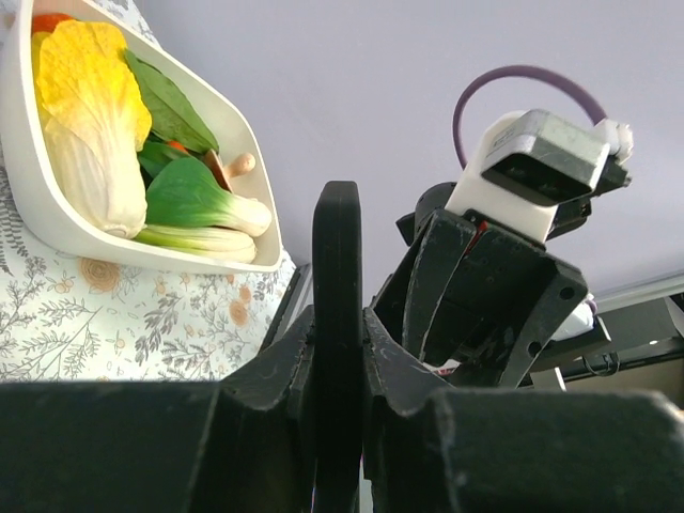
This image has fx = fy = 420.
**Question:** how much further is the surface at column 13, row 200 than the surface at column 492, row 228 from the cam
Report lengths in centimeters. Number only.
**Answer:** 14.8

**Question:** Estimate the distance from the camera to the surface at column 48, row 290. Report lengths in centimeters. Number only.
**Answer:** 36.7

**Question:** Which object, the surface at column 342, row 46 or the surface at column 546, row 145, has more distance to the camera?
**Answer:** surface at column 342, row 46

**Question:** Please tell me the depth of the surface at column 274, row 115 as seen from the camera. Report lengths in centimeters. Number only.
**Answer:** 76.0

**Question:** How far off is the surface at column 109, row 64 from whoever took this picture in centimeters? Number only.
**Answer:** 38.8

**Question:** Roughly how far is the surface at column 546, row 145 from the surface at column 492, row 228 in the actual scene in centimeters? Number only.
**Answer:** 5.0

